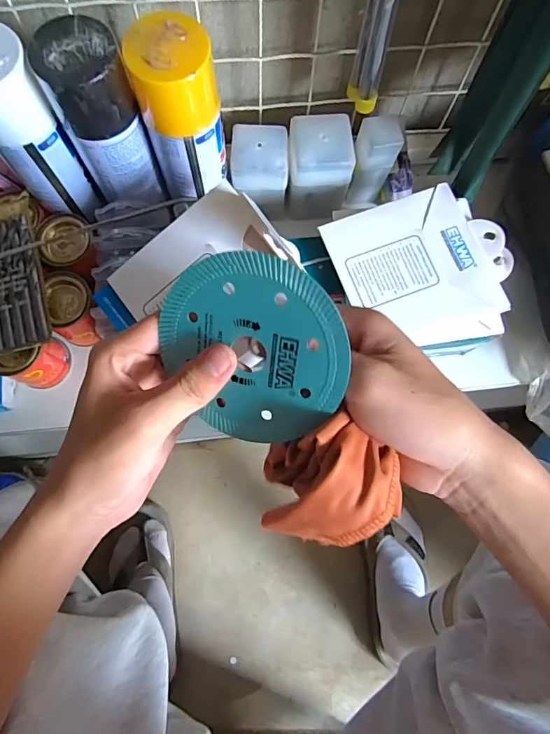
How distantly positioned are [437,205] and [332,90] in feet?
0.593

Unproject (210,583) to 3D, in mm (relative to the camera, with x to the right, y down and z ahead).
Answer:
(-109, 365, 741)

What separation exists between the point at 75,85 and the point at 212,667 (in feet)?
2.582

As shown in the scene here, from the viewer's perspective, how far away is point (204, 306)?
8.80 inches

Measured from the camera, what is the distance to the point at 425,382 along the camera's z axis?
219 mm

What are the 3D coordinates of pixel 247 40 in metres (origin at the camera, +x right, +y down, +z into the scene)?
(-0.026, -0.306, 0.411)

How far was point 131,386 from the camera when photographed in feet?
0.779

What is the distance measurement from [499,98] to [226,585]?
0.746m

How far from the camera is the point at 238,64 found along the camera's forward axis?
43.5 cm

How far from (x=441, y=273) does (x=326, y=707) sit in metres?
0.678

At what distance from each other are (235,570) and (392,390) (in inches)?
25.35

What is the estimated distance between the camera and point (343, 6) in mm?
395

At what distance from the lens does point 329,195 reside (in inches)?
18.54

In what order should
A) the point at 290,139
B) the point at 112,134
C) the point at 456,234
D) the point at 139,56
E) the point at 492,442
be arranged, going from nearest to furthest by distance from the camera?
the point at 492,442, the point at 139,56, the point at 112,134, the point at 456,234, the point at 290,139

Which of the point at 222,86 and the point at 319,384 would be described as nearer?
the point at 319,384

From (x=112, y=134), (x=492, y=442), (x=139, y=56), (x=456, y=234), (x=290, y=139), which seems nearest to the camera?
(x=492, y=442)

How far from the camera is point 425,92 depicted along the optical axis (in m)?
0.484

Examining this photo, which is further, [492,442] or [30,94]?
[30,94]

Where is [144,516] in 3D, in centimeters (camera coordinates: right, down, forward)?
(-22.1, 25.3, 74.1)

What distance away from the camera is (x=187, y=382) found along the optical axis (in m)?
0.224

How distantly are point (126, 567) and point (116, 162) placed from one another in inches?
23.29

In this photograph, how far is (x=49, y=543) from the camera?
23.1 centimetres

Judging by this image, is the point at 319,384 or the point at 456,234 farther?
the point at 456,234
